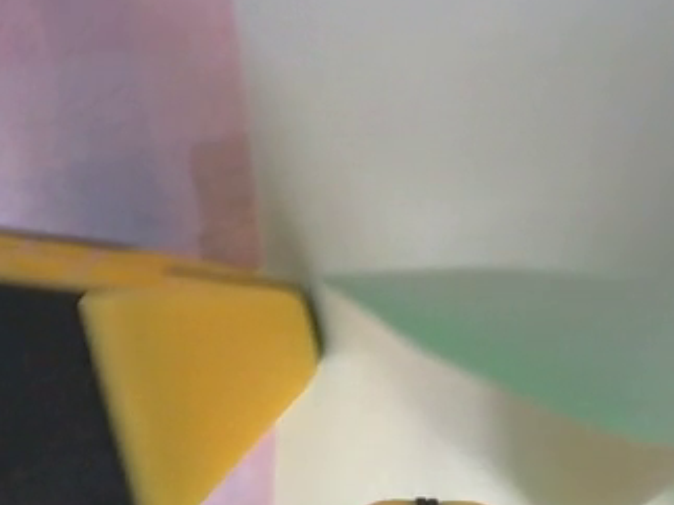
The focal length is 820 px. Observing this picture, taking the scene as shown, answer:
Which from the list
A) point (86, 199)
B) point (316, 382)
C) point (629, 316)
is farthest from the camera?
point (86, 199)

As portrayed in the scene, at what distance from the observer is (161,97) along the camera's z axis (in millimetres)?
155

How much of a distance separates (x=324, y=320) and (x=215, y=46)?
4.9 centimetres

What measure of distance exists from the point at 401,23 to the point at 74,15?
0.09 m

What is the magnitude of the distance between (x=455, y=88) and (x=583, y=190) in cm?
2.2

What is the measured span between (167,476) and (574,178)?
6.6 centimetres

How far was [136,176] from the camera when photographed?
0.551 feet

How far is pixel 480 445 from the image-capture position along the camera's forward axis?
12.1 centimetres

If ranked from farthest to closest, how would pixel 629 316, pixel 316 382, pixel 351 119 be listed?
pixel 316 382
pixel 351 119
pixel 629 316

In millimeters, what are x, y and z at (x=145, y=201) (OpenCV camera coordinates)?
(-38, -10, 168)

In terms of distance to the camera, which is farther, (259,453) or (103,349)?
(259,453)

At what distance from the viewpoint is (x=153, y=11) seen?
14.9 centimetres

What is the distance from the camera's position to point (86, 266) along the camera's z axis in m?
0.12

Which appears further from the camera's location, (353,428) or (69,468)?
(353,428)

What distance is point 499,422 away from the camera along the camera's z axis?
0.383 feet

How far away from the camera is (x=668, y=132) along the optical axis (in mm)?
88

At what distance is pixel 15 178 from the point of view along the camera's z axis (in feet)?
0.68

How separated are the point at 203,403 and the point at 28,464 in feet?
0.07

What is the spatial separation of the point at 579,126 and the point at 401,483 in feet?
0.23

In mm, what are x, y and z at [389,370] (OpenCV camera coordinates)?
(9, 19, 130)

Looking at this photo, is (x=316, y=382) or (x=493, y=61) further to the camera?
(x=316, y=382)

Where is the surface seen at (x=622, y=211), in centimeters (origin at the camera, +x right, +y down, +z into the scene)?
(3.4, -0.5, 9.4)

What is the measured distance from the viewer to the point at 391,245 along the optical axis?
0.12 meters
